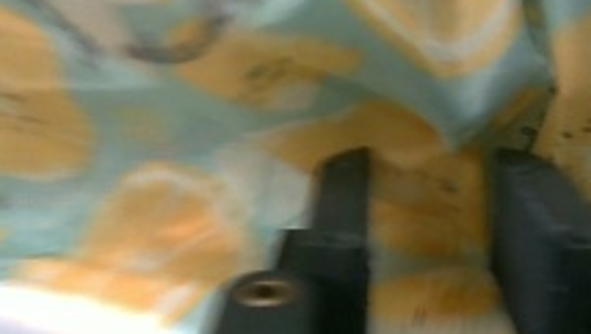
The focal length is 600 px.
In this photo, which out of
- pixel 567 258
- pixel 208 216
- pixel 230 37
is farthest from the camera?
pixel 208 216

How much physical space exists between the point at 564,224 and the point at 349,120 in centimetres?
3.8

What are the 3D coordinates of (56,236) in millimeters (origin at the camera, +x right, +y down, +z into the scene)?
(-48, 14, 130)

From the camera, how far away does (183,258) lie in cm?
11.8

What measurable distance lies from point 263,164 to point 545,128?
4.9cm

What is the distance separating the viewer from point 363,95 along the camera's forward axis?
9.2 cm

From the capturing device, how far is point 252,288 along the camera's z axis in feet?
0.237

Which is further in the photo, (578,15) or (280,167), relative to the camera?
(280,167)

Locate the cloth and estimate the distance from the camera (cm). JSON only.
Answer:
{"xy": [214, 37], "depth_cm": 8.9}

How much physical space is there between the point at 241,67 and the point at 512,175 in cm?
4.3

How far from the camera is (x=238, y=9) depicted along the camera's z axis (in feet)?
0.280

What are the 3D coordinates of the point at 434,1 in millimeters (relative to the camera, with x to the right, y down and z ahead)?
(19, -22, 79)

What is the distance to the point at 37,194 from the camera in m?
0.131

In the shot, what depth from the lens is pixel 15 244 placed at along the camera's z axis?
132 mm

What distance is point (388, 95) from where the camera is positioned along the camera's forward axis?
0.291 ft

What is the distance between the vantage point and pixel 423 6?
80mm

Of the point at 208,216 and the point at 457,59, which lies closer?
the point at 457,59

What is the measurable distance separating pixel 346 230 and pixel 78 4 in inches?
2.14
